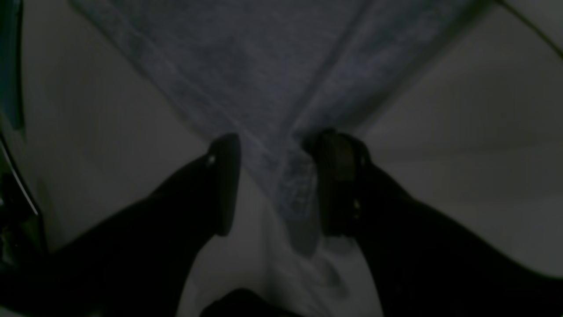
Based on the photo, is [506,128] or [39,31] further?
[39,31]

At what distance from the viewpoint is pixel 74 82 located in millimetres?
210

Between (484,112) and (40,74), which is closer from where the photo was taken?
(484,112)

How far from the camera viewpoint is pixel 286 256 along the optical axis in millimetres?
154

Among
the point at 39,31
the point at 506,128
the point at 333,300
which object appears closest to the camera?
the point at 506,128

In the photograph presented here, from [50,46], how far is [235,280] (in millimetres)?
260

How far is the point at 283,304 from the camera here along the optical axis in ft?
0.56

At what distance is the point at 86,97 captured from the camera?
0.21 metres

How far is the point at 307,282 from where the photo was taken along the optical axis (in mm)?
151

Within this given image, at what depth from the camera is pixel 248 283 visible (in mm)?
185

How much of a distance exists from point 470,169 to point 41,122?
0.42 metres

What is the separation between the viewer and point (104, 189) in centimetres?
25.9

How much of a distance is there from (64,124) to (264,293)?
26.9 cm

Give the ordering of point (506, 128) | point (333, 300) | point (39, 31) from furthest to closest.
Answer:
point (39, 31), point (333, 300), point (506, 128)

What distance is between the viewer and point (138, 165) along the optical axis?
0.20 meters

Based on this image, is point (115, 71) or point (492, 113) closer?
point (492, 113)

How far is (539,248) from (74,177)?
1.348 ft

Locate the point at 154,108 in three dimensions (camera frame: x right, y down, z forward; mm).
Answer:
(-94, -37, 169)

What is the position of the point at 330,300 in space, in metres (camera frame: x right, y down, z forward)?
(0.027, 0.085, 0.145)

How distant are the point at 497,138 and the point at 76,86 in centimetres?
29.6

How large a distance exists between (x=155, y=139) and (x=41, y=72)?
0.17m

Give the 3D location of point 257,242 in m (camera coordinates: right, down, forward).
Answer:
(-0.020, 0.056, 0.165)

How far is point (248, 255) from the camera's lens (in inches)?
6.83
